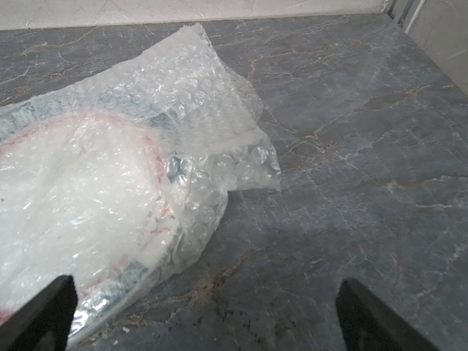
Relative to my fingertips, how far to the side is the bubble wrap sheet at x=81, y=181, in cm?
left by 9.4 cm
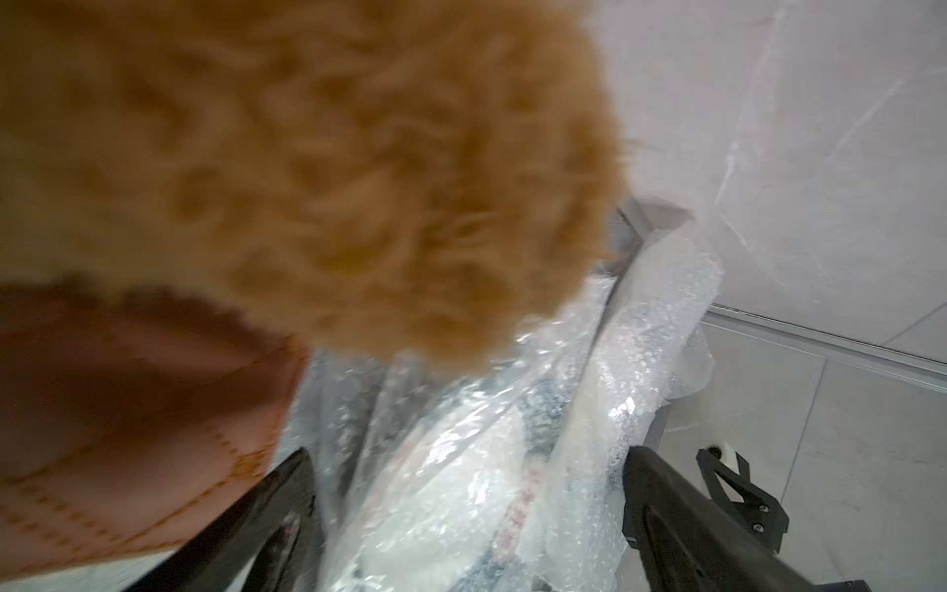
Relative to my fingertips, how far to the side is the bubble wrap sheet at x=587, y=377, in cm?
right by 9.6 cm
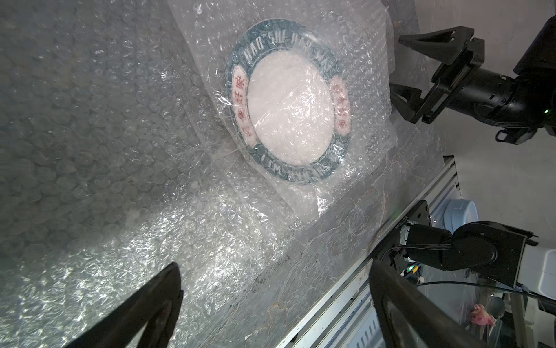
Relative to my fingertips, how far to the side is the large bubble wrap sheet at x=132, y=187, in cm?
left by 11.7 cm
